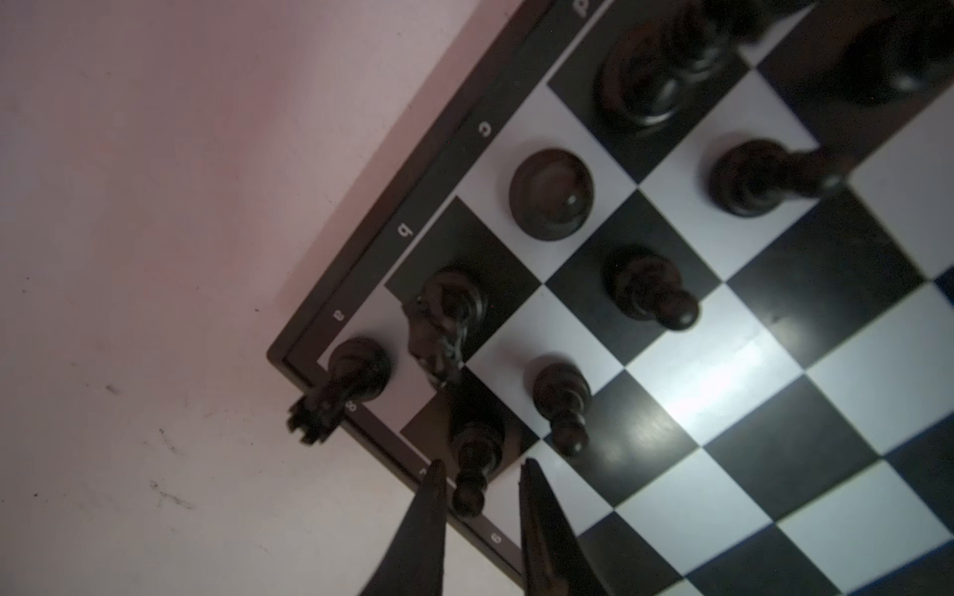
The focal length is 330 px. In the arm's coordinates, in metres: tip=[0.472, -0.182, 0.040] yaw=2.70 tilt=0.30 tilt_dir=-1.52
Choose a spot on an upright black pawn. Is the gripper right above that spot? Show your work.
Upright black pawn: pixel (475, 443)
Spot straight below the gripper: (475, 485)
Error right in the picture ≈ -0.001 m
Error up in the picture ≈ 0.011 m
Picture right, in the arm's axes = (cos(yaw), sin(yaw)) = (cos(2.70), sin(2.70)) = (-0.904, 0.427)
Picture up, in the arm's axes = (-sin(yaw), cos(yaw)) = (-0.427, -0.904)
Move = error right × picture right + error up × picture up = -0.001 × (-0.904, 0.427) + 0.011 × (-0.427, -0.904) = (-0.004, -0.010) m
Target = tip + move = (0.472, -0.182) + (-0.004, -0.010) = (0.468, -0.192) m
Length of the move = √((-0.004)² + (-0.010)²) = 0.011 m
Lined up (within 0.02 m)? 0.011 < 0.02, so yes
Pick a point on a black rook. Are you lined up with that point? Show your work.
Black rook: pixel (356, 368)
Spot straight below the gripper: (475, 485)
Error right in the picture ≈ -0.033 m
Error up in the picture ≈ 0.032 m
Picture right, in the arm's axes = (cos(yaw), sin(yaw)) = (cos(2.70), sin(2.70)) = (-0.904, 0.427)
Picture up, in the arm's axes = (-sin(yaw), cos(yaw)) = (-0.427, -0.904)
Move = error right × picture right + error up × picture up = -0.033 × (-0.904, 0.427) + 0.032 × (-0.427, -0.904) = (0.016, -0.043) m
Target = tip + move = (0.472, -0.182) + (0.016, -0.043) = (0.488, -0.225) m
Length of the move = √(0.016² + (-0.043)²) = 0.046 m
Lined up (within 0.02 m)? 0.046 ≥ 0.02, so no
